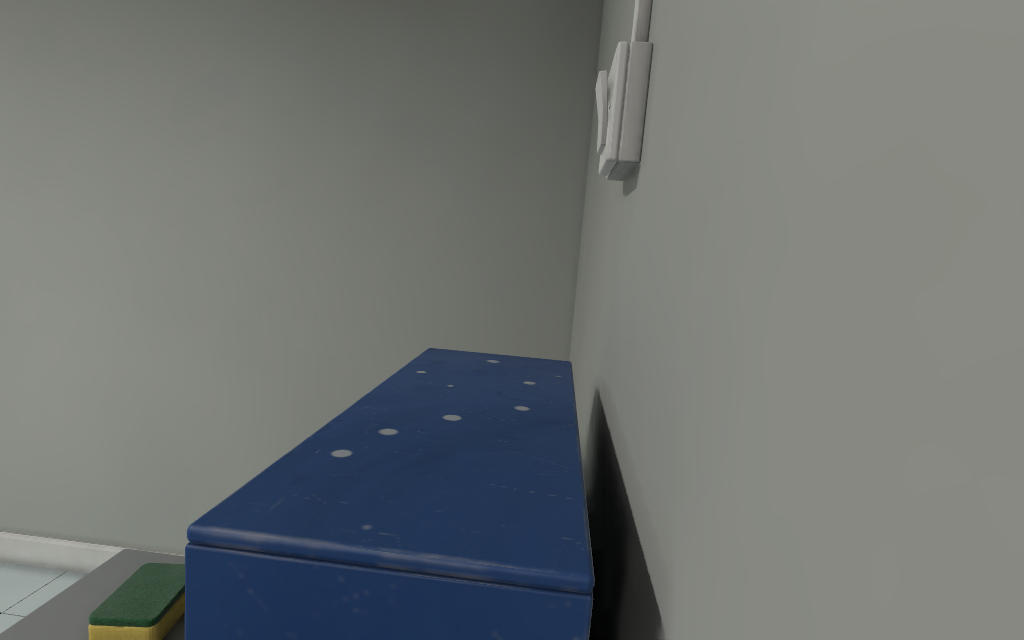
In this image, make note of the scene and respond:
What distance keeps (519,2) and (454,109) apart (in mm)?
318

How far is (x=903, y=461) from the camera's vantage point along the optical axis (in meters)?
0.08

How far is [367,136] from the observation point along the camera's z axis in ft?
4.95

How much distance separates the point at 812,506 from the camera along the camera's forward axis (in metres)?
0.11

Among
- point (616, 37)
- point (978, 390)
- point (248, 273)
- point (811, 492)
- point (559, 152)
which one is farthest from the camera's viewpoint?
point (248, 273)

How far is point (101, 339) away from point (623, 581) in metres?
1.87

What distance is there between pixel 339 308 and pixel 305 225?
253mm

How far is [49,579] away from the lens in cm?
170.2

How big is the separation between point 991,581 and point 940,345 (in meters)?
0.03

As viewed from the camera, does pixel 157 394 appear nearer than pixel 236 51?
No

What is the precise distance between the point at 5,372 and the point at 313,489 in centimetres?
206.7

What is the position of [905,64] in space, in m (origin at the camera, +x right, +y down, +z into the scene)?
(0.065, -0.042, 0.091)

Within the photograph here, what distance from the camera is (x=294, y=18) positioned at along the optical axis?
4.874ft

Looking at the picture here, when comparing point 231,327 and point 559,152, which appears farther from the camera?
point 231,327

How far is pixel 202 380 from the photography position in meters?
1.64

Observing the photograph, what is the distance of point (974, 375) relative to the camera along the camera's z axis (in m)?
0.07

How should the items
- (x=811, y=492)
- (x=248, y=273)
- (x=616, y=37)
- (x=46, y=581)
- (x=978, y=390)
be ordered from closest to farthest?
(x=978, y=390)
(x=811, y=492)
(x=616, y=37)
(x=248, y=273)
(x=46, y=581)

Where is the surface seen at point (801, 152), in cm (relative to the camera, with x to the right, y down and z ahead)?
(6.8, -3.9, 12.8)

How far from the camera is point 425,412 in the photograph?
0.38 meters

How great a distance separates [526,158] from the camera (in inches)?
58.22

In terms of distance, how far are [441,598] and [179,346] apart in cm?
172.3

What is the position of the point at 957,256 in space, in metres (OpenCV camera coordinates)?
(0.061, -0.009, 0.075)
